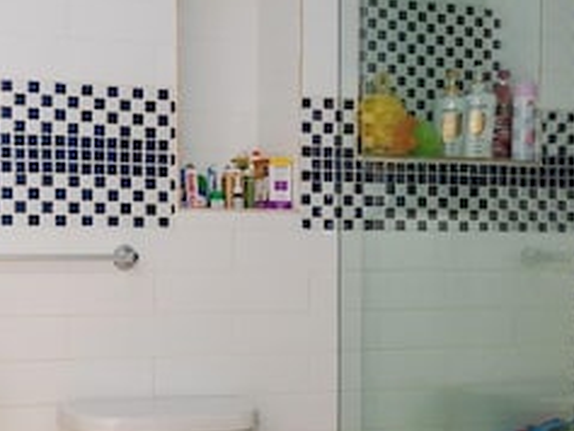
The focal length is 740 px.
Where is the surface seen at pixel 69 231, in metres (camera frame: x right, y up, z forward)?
(-0.51, -0.03, 1.68)

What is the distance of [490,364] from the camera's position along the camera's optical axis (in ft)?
5.50

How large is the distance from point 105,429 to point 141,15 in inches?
38.5

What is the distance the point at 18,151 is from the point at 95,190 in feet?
0.67

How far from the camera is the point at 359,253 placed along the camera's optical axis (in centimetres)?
198

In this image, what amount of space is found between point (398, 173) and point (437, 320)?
364 millimetres

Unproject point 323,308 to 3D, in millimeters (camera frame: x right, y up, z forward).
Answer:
(80, -244, 1990)

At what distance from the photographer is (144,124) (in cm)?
179

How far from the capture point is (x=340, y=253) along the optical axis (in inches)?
79.3

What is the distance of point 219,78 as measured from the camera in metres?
2.05

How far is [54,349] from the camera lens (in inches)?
64.7

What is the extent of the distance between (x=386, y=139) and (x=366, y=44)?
260mm

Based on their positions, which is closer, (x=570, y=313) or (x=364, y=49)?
(x=570, y=313)

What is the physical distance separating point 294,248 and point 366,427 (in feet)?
1.58

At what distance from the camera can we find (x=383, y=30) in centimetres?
196

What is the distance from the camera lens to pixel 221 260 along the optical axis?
1855 mm

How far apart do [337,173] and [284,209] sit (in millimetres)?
177

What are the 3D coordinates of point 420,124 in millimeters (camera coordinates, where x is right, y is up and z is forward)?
(283, 203, 1865)

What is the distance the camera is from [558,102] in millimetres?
1622

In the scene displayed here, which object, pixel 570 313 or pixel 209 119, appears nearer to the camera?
pixel 570 313

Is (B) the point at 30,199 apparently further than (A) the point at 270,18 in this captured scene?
No
